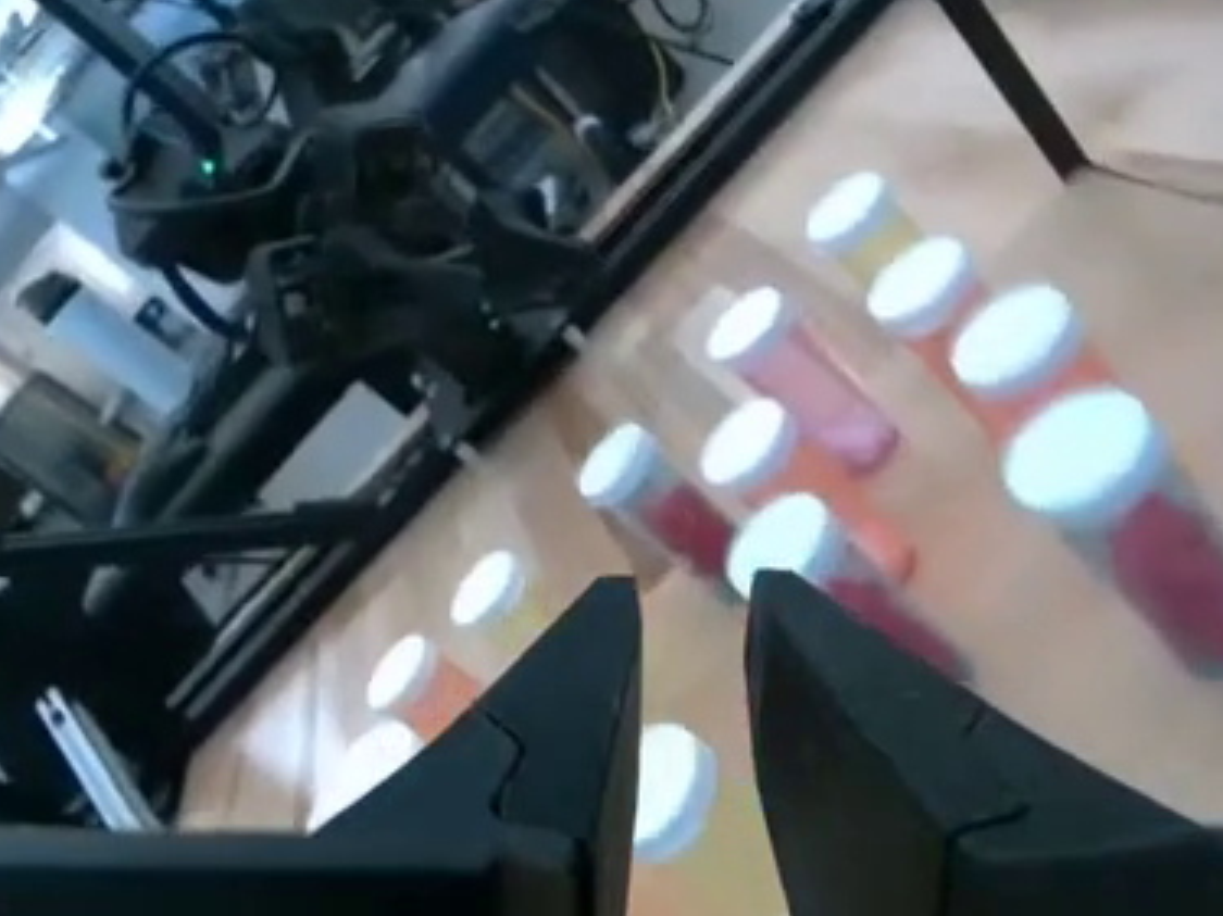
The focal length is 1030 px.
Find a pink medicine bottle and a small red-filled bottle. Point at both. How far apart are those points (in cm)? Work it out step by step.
Pink medicine bottle: pixel (764, 350), depth ≈ 29.7 cm
Small red-filled bottle: pixel (634, 487), depth ≈ 31.6 cm
Offset across the image ≈ 5.4 cm
Depth offset = 31.6 − 29.7 = 1.9 cm
Straight-line distance = √(offset across the image² + depth offset²) = √(5.4² + 1.9²) = 5.7 cm
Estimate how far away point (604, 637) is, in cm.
8.6
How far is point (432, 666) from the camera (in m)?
0.329
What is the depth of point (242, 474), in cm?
104.8
